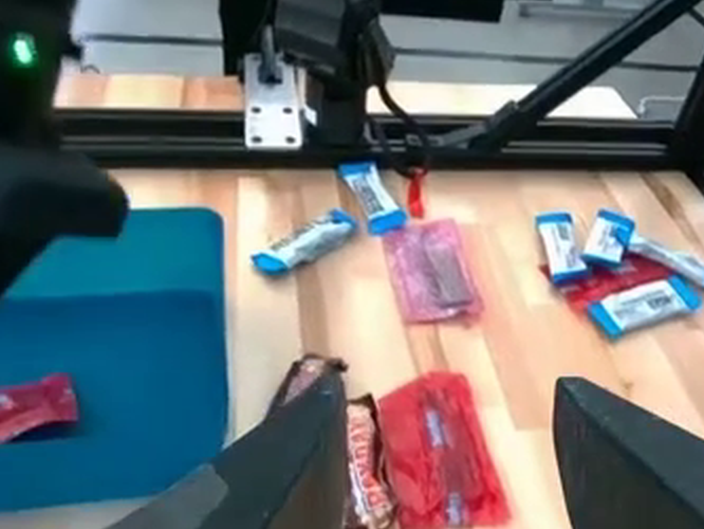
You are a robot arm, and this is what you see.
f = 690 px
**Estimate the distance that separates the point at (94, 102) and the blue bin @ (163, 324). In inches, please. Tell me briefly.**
Approximately 12.2 inches.

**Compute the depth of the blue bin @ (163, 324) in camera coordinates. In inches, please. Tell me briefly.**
18.8 inches.

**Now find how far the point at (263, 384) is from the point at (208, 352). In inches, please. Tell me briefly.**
Roughly 1.8 inches in a straight line.

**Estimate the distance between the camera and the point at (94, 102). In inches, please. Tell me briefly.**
About 26.9 inches from the camera.

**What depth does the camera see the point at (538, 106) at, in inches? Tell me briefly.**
About 24.5 inches.

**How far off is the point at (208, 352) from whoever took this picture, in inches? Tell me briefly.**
I'd estimate 18.2 inches.

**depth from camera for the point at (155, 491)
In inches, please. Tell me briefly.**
14.9 inches.

